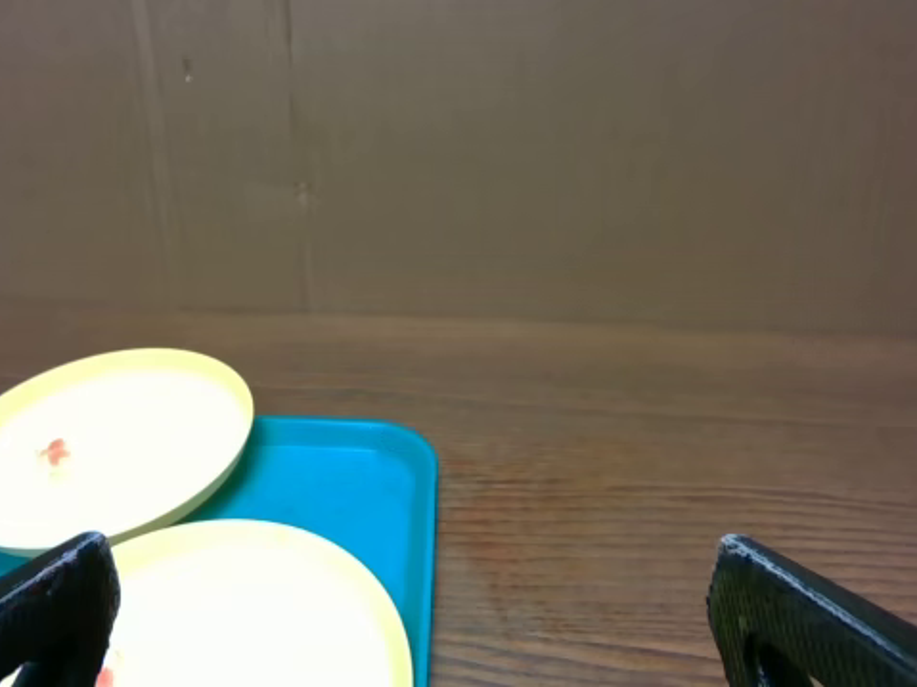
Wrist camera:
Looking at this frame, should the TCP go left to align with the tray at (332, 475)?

Yes.

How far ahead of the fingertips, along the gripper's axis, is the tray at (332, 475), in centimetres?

25.6

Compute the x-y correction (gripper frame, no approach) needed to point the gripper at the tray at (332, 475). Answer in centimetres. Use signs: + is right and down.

[-5.2, 17.5]

